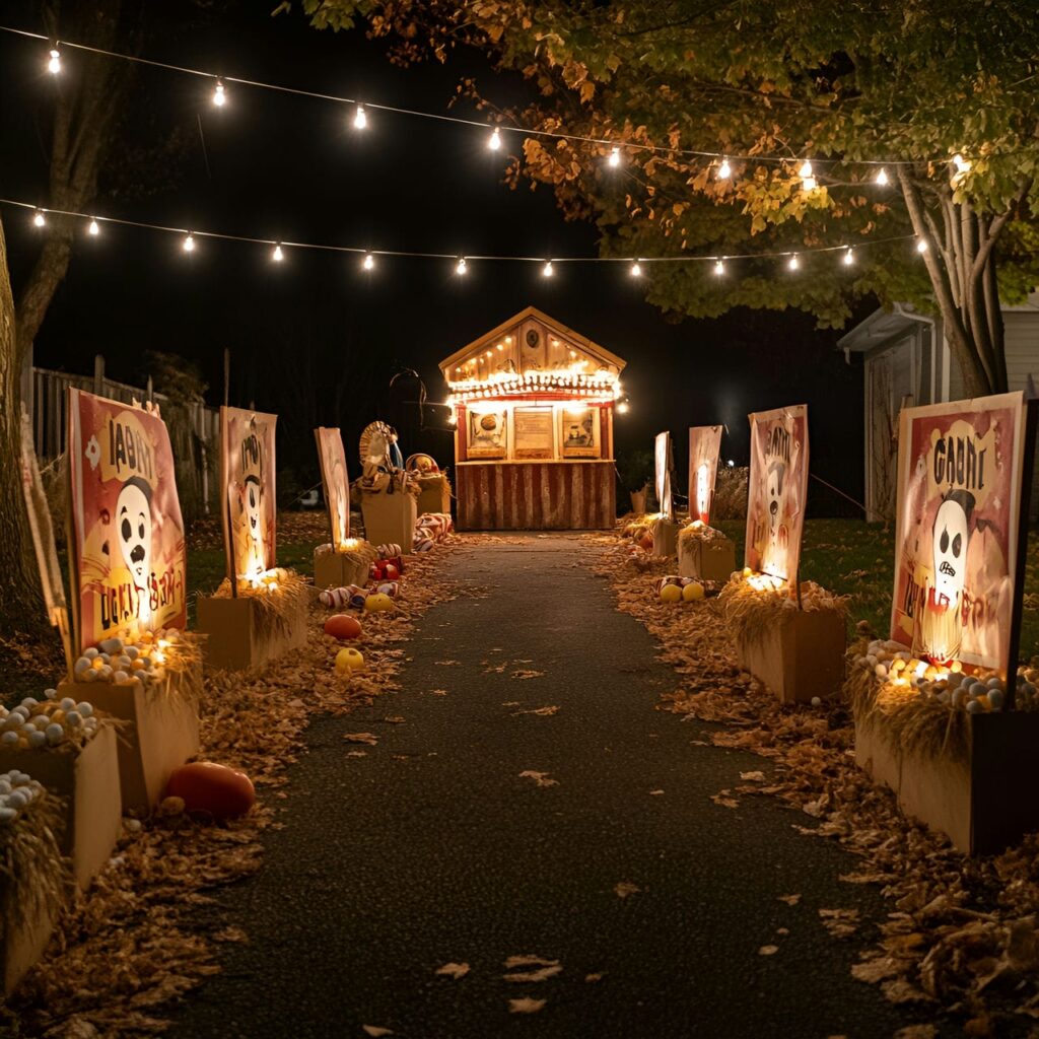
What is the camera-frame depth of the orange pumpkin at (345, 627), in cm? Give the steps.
Edge pixels: (323, 627), (361, 627)
Physical span parallel to the image plane ≈ 31.8 cm
Span in the image = 361 - 323 = 38 px
Focal length ≈ 1080 px
Depth = focal length · physical span / span in the image = 1080 · 31.8 / 38 = 903.8 cm
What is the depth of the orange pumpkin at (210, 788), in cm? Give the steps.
Edge pixels: (168, 781), (254, 801)
Physical span parallel to the image plane ≈ 38.7 cm
Span in the image = √((254 - 168)² + (801 - 781)²) = 88 px
Depth = focal length · physical span / span in the image = 1080 · 38.7 / 88 = 475.0 cm
